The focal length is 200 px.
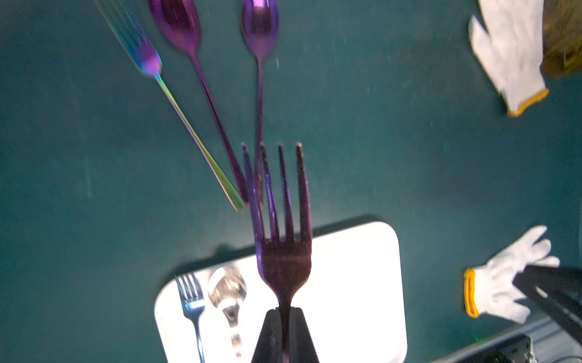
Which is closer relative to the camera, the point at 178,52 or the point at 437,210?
the point at 178,52

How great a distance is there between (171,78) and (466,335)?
584mm

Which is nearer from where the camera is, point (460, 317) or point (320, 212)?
point (320, 212)

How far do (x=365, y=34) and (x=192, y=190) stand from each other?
27.3 cm

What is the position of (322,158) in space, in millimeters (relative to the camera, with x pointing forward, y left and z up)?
(257, -42, 32)

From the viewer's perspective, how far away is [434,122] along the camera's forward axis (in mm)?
293

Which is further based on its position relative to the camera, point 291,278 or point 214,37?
point 214,37

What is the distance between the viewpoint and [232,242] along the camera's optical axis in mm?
241

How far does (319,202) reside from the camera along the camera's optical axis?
263mm

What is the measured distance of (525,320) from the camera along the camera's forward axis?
39.5 cm

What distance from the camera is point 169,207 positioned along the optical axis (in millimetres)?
220

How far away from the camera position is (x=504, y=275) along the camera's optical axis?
357mm

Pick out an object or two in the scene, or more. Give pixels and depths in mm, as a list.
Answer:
- dark purple fork (285, 261): 94 mm
- rainbow fork (147, 59): 200 mm

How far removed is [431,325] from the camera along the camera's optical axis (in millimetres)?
338

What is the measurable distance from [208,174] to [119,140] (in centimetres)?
8.9

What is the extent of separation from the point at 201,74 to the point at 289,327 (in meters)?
0.23

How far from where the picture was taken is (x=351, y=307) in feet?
0.96

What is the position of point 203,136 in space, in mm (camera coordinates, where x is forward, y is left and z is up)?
(220, 92, 50)
